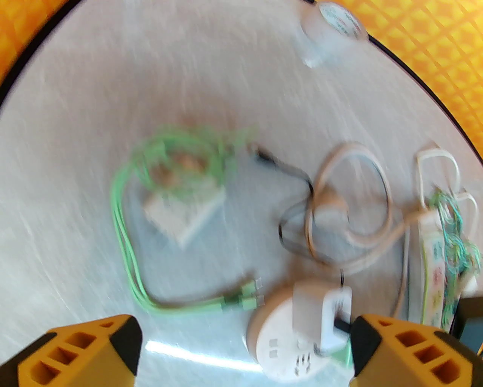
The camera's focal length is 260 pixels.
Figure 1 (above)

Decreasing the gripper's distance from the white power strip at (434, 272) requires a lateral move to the right.
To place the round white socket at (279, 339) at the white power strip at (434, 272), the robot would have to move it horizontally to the right in the image.
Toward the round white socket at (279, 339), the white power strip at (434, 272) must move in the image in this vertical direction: down.
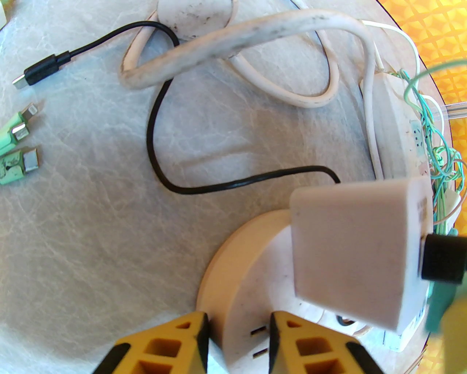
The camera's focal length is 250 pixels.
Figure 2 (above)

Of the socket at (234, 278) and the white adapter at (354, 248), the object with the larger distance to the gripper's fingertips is the white adapter.
